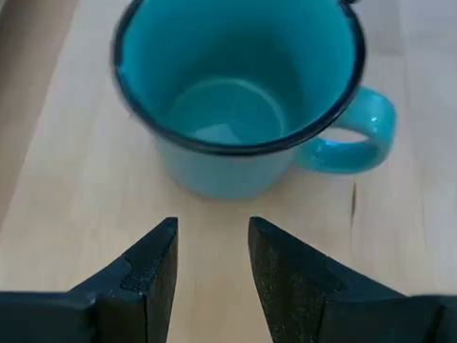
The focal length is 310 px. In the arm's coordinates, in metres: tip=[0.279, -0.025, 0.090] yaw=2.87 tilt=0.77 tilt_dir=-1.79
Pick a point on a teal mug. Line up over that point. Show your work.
Teal mug: pixel (239, 70)
Going straight down, the gripper lands at: (207, 265)
Error right in the image ≈ 0.025 m
Error up in the image ≈ 0.117 m
Image right, in the arm's axes = (cos(yaw), sin(yaw)) = (cos(2.87), sin(2.87)) = (-0.963, 0.268)
Image up, in the arm's axes = (-sin(yaw), cos(yaw)) = (-0.268, -0.963)
Move = error right · image right + error up · image up = 0.025 · (-0.963, 0.268) + 0.117 · (-0.268, -0.963) = (-0.055, -0.106) m
Goal = tip + move = (0.279, -0.025) + (-0.055, -0.106) = (0.224, -0.131) m
Distance to move = √((-0.055)² + (-0.106)²) = 0.119 m
Already lined up (within 0.02 m)? 0.119 ≥ 0.02, so no
